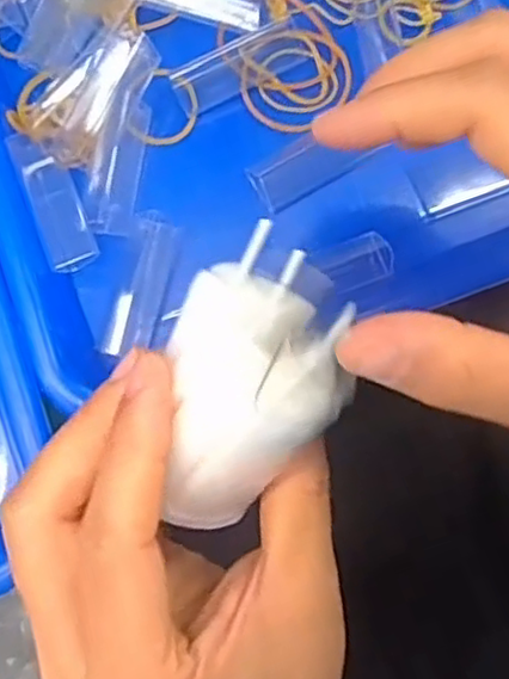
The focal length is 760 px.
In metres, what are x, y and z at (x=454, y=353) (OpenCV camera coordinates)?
(0.044, 0.002, 0.170)

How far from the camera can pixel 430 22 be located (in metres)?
0.302

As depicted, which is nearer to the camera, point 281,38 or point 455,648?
point 281,38

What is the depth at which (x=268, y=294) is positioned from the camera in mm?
192

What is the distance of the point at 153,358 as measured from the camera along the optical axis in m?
0.187

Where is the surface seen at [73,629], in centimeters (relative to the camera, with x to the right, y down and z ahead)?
(-4.3, 6.6, 18.8)

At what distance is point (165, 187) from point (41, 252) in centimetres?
5.5

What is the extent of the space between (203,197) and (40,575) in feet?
0.513

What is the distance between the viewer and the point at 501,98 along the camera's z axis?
0.159m

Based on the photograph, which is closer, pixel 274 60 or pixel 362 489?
pixel 274 60

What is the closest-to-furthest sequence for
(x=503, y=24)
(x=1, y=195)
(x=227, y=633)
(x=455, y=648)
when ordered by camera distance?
(x=503, y=24) < (x=227, y=633) < (x=1, y=195) < (x=455, y=648)

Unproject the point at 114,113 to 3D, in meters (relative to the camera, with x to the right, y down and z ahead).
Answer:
(-0.056, -0.091, 0.292)

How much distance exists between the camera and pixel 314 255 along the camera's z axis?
0.294 meters

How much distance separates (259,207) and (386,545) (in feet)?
0.513

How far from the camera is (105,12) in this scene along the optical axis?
0.970ft

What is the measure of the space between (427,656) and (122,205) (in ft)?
0.717

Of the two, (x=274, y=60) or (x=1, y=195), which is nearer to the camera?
(x=1, y=195)

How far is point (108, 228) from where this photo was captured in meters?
0.288

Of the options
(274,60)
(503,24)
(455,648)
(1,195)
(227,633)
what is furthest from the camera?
(455,648)

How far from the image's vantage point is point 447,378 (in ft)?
0.559

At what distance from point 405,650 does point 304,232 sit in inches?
6.92

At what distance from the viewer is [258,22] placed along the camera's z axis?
0.982 feet

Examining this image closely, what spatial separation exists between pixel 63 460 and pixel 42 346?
81mm
